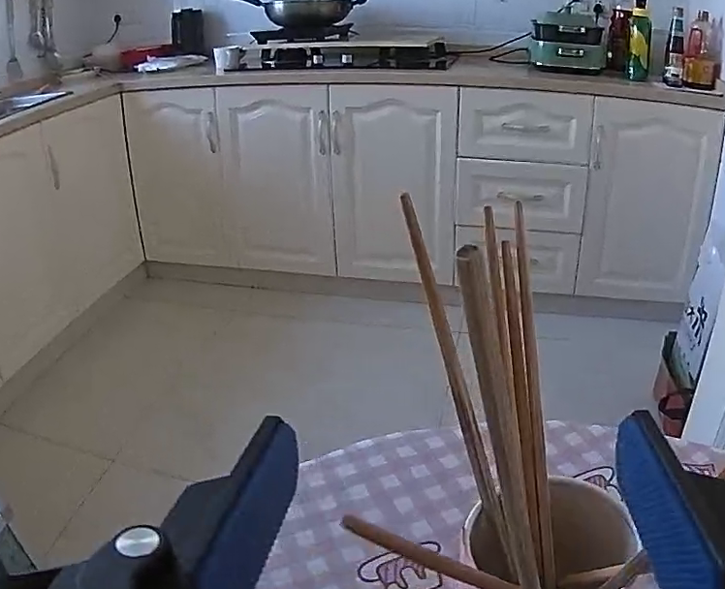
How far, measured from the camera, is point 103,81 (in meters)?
1.968

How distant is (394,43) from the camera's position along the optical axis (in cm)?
182.0

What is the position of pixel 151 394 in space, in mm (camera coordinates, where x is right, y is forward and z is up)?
(-619, 1655, -290)

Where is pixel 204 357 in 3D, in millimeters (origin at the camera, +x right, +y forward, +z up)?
(-490, 1805, -195)

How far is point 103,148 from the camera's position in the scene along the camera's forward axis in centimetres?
192.1

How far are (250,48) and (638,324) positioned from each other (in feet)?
5.371

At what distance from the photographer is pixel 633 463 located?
105 millimetres

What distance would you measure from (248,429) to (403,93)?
41.75 inches

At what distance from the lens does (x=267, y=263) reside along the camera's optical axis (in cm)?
216.0

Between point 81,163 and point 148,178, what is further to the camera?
point 148,178

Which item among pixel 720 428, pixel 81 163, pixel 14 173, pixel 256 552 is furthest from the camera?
pixel 81 163

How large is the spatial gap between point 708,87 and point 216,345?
5.757ft

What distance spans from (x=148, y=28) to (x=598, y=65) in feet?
6.289

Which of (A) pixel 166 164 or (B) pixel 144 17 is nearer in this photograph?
(A) pixel 166 164

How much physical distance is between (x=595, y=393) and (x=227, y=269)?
4.507ft

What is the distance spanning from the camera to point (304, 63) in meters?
1.918

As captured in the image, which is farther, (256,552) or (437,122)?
(437,122)

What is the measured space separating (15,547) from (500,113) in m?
1.633

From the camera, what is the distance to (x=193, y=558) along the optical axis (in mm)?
82

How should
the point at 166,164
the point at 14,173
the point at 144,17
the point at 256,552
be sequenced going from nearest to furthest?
the point at 256,552 → the point at 14,173 → the point at 166,164 → the point at 144,17

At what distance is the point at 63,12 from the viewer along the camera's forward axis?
86.93 inches

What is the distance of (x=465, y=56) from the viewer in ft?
6.631

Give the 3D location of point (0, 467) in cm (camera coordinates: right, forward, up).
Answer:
(-100.2, 136.6, -46.8)
